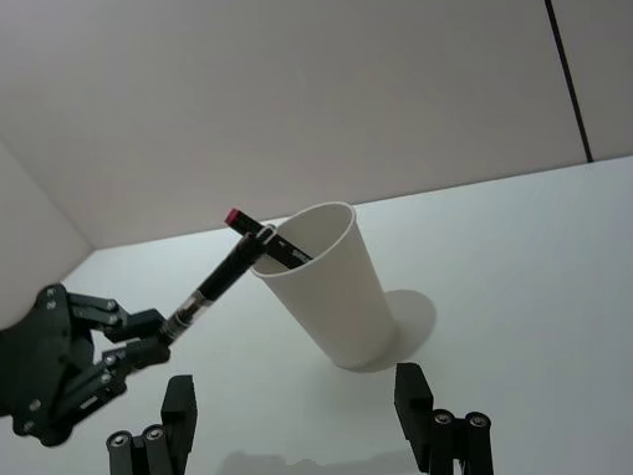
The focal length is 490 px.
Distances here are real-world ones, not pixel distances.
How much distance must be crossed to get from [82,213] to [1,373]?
81.9cm

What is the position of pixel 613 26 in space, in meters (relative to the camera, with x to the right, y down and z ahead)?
(0.229, -0.163, 0.393)

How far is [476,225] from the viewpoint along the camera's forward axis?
479 millimetres

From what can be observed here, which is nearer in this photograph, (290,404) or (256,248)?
(256,248)

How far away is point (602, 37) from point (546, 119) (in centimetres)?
8.1

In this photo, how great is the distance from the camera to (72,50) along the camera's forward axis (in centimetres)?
67.0

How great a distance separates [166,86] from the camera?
64.7cm

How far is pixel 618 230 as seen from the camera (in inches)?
15.37

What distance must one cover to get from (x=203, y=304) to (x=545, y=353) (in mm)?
232

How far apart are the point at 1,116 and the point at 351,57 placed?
0.741 m

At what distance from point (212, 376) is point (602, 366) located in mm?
341

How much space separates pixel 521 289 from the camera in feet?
1.276

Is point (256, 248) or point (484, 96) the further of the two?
point (484, 96)

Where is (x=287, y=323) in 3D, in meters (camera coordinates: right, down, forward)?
(-0.030, 0.088, 0.501)

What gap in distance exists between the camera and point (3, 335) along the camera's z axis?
0.271 m

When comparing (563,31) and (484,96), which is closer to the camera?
(563,31)

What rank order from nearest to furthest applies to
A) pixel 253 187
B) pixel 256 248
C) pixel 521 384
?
pixel 256 248, pixel 521 384, pixel 253 187

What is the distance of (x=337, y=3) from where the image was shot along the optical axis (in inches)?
18.69

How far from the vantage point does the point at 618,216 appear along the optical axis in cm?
40.2

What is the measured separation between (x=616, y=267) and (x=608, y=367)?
0.287 ft

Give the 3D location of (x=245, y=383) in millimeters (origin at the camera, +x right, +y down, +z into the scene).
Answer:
(-67, 138, 457)

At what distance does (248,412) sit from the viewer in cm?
42.5

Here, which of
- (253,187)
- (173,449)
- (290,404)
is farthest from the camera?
(253,187)
